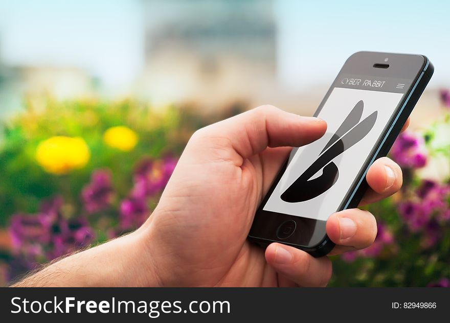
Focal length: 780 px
(1) I need to know which is larger in reality, the black smartphone at (x=340, y=148) or the phone screen at (x=337, y=146).
Solution: When sizing up the black smartphone at (x=340, y=148) and the phone screen at (x=337, y=146), the larger one is the black smartphone.
(2) Can you tell how far the phone screen at (x=337, y=146) is from the camera?
Solution: In camera coordinates, the phone screen at (x=337, y=146) has a depth of 44.3 centimetres.
